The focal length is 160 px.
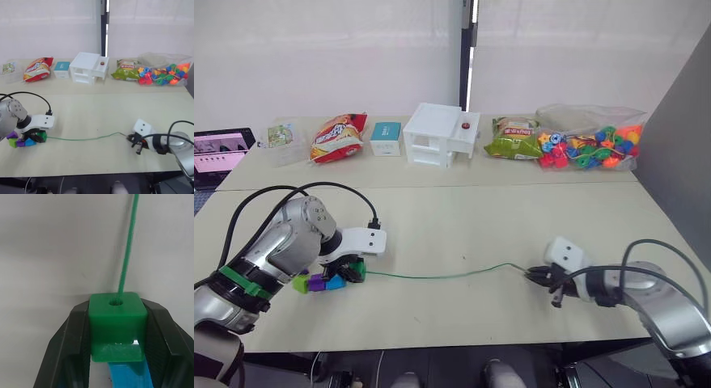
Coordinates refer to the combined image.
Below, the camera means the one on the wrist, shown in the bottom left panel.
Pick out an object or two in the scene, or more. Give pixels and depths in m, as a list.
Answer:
- dark green block [117,327]: 0.075 m

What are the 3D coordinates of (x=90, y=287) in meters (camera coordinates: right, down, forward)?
(-0.004, -0.002, 0.096)

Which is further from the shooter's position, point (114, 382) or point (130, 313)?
point (114, 382)

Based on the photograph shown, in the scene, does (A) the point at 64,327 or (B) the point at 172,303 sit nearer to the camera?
(A) the point at 64,327

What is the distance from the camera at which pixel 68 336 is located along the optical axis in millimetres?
63

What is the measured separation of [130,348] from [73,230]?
67 millimetres

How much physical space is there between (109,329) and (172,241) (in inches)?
2.25

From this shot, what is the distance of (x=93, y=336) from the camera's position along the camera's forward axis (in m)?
0.078

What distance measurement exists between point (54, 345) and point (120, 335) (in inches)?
1.22

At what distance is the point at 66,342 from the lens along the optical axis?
0.062 metres

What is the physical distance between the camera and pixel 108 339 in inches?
3.07

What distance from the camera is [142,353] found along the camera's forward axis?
3.13 inches

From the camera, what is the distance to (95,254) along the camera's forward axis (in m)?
0.088

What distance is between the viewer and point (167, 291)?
0.095 m

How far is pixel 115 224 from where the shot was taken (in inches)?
3.18

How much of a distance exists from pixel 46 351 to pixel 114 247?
0.060 meters

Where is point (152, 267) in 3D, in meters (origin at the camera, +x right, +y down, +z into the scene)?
(0.031, -0.013, 0.089)
